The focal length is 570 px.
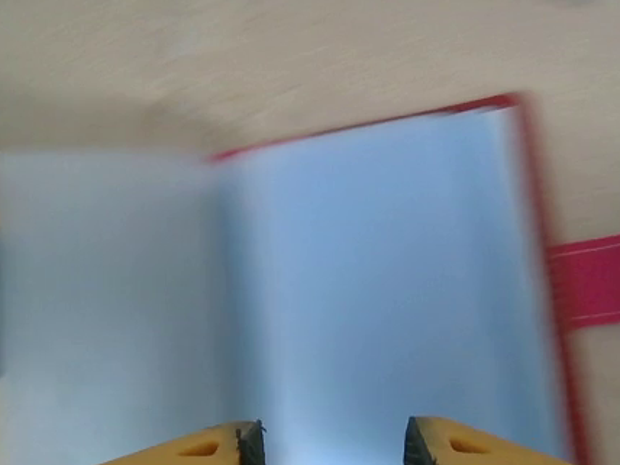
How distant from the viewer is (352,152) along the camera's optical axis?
160mm

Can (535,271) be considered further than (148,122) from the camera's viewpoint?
No

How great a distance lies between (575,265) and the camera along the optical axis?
14.5 centimetres

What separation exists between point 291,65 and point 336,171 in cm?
3.5

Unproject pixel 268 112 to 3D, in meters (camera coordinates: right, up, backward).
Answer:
(-0.012, 0.035, -0.168)

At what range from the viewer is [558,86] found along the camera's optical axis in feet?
0.50

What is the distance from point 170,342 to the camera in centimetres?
15.2

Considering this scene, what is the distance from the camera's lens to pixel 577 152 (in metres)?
0.15

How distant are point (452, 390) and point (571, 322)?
0.04 meters

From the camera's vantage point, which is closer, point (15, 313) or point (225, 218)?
point (15, 313)

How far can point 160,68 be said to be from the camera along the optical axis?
0.583ft

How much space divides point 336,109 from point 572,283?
8.0 cm

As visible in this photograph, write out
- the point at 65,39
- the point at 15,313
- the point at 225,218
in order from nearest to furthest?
the point at 15,313, the point at 225,218, the point at 65,39

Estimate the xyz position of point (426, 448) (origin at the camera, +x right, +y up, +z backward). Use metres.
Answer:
(0.016, -0.030, -0.079)

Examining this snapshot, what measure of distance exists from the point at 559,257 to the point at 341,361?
6.4cm

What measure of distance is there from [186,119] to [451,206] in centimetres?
8.3

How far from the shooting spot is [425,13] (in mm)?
161

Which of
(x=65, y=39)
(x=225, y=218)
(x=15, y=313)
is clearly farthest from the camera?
(x=65, y=39)

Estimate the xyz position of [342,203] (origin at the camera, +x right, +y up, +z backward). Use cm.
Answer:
(0.9, 0.8, -15.9)

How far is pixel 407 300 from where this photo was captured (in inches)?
5.98

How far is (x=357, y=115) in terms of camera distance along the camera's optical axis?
0.532 feet

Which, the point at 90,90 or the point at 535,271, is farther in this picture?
the point at 90,90

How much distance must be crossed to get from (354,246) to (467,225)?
1.22 inches
